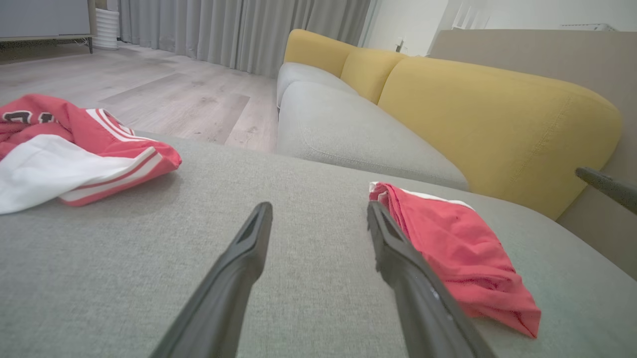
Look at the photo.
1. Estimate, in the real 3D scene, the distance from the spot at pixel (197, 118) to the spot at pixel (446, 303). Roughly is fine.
~1.7 meters
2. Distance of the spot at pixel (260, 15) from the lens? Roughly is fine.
~3.0 meters
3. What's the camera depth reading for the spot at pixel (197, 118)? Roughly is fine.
~1.5 meters
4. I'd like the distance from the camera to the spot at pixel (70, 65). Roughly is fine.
~1.7 meters
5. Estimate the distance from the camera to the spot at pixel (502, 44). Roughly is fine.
~1.1 meters
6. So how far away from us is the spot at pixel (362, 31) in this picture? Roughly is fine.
~3.3 meters
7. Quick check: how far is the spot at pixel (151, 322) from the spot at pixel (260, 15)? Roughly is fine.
~3.8 meters
